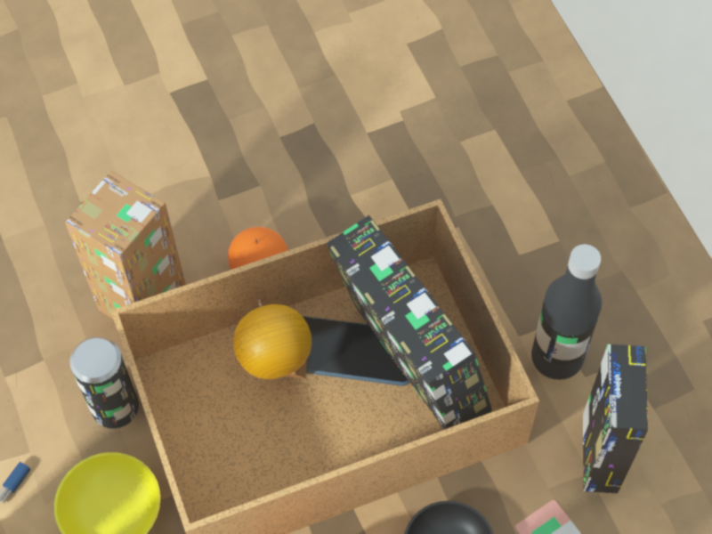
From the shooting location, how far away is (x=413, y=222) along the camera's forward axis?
5.052 ft

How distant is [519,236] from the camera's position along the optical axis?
64.80 inches

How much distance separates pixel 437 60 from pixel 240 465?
1.952 ft

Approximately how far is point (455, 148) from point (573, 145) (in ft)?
0.480

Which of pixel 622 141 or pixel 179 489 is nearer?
pixel 179 489

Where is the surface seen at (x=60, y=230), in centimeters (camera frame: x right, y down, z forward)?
(-35.4, -4.4, 165.5)

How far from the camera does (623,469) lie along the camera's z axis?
1.427 meters

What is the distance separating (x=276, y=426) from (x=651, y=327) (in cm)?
44.4

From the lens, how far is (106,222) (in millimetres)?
1425

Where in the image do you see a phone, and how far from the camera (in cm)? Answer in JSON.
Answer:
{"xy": [350, 352], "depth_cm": 156.3}

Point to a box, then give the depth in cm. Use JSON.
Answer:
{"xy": [410, 325], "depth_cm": 139.6}

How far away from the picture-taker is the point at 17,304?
1608mm

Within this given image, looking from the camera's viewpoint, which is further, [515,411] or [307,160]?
[307,160]

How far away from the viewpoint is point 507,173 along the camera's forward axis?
168.8 cm

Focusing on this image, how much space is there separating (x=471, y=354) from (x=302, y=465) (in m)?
0.257

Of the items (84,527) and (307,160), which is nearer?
(84,527)

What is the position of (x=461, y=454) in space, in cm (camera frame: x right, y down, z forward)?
(11.2, 19.9, 146.7)

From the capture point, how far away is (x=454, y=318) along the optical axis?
1.591m

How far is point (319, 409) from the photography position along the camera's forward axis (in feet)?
5.048
